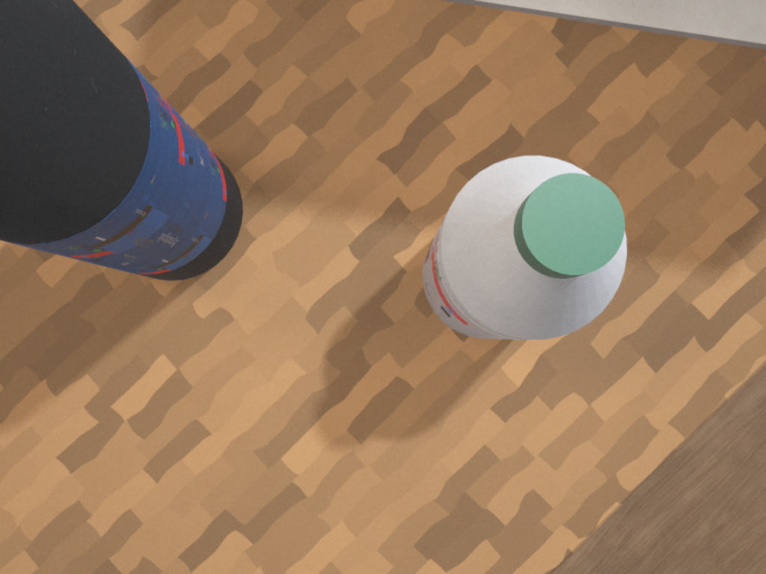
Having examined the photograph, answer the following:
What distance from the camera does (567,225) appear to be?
201mm

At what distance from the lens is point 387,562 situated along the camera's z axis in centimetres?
36.4

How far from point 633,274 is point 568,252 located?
7.54 inches

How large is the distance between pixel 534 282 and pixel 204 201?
0.497 ft

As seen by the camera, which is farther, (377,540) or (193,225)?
(377,540)

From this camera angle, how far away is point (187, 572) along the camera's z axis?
14.30 inches

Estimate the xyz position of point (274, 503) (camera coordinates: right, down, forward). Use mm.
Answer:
(-57, 114, 366)

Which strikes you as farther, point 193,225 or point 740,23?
point 740,23

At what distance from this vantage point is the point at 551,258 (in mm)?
201

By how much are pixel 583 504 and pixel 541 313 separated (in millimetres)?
174

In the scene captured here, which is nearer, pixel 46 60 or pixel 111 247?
pixel 46 60

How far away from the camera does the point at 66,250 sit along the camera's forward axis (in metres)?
0.241

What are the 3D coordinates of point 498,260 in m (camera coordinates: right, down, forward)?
(0.038, -0.009, 0.229)

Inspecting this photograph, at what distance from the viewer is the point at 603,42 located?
1.257ft

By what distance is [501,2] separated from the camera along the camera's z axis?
379 millimetres

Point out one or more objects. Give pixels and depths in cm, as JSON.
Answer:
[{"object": "bottle", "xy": [524, 251], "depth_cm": 20.7}]

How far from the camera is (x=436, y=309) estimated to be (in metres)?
0.351

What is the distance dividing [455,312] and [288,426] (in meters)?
0.132
